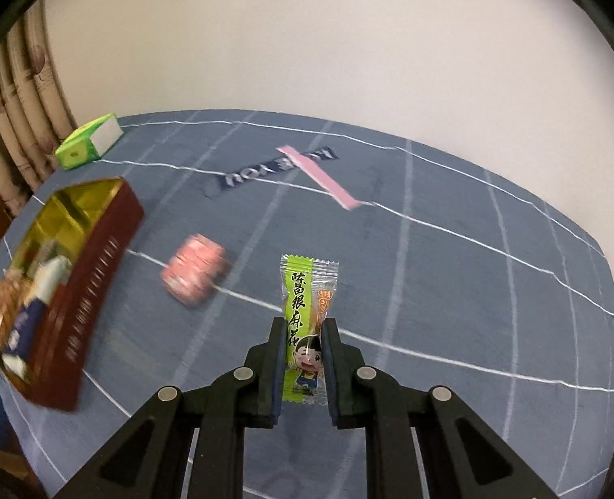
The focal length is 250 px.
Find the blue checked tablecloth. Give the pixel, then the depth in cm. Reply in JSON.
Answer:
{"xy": [467, 290], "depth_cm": 18.1}

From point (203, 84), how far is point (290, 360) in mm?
467

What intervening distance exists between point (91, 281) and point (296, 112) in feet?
1.17

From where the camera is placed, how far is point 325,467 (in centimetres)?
10.9

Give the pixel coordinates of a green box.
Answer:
(88,142)

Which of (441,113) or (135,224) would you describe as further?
(441,113)

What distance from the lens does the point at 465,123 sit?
263 millimetres

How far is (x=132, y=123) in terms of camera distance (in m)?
0.40

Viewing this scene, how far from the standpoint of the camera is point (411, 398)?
66 mm

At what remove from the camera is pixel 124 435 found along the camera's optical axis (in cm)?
4.0

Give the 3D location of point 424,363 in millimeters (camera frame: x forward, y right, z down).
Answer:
(149, 83, 79)

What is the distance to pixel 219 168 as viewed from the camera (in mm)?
272

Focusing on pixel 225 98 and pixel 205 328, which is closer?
pixel 205 328

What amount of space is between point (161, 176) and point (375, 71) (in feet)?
1.03

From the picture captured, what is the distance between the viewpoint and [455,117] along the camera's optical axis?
26.4 centimetres

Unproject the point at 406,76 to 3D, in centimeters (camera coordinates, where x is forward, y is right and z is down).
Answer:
(25.2, 13.1, -23.0)

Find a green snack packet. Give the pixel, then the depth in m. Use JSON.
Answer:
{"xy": [304, 331], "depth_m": 0.112}

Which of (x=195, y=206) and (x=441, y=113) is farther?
(x=441, y=113)

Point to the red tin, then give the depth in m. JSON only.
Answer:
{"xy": [89, 294], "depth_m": 0.152}

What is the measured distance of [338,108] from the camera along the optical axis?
326 mm

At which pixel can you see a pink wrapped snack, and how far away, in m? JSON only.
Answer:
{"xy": [195, 270], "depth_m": 0.166}

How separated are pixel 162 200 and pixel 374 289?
0.779ft
